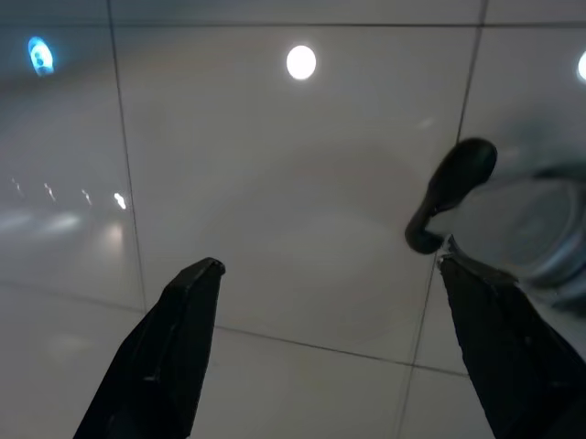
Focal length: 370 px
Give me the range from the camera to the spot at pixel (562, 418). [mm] It's about 65mm away.
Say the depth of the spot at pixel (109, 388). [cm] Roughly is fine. I'd estimate 6cm.
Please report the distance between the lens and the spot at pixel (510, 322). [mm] Its depth is about 75mm.
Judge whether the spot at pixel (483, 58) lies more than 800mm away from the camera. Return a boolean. False
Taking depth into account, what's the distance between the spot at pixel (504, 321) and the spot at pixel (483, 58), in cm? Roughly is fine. They're about 53cm apart.
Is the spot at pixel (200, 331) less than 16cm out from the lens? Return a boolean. True
